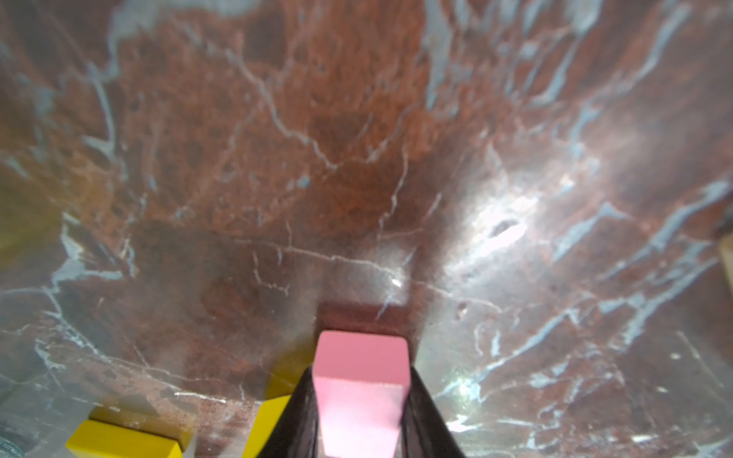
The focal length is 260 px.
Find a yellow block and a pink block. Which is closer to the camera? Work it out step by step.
Yellow block: at (97, 439), depth ≈ 15.9 cm
Pink block: at (362, 363), depth ≈ 7.8 cm
Depths: 7.8 < 15.9
Closer to the camera: pink block
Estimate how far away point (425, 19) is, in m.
0.042
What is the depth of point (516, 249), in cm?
6.3
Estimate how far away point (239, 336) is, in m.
0.096
